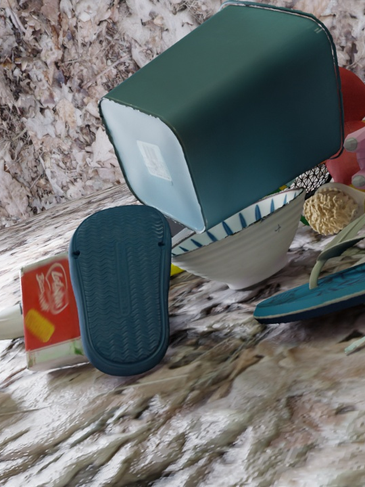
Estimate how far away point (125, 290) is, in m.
0.59
